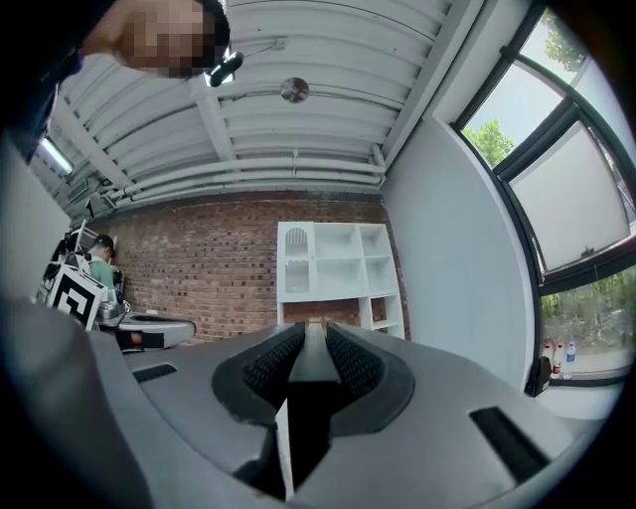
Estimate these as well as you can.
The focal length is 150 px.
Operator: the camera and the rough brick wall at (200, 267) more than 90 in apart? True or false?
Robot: false
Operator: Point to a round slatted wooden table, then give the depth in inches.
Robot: not in frame
